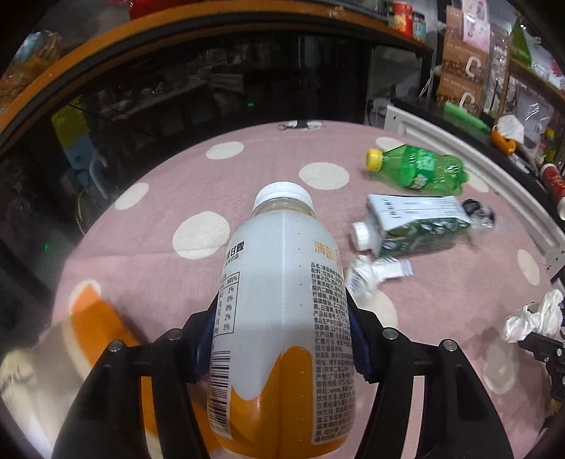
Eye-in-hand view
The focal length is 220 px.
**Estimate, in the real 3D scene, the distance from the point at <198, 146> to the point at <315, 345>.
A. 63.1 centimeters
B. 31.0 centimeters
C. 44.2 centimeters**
C.

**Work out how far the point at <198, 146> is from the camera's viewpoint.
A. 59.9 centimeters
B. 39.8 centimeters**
B.

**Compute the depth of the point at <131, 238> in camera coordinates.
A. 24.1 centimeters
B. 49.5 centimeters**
A.

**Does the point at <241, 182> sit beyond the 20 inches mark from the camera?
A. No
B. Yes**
A.

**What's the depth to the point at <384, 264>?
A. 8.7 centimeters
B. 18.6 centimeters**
B.

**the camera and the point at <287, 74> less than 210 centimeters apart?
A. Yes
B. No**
A.

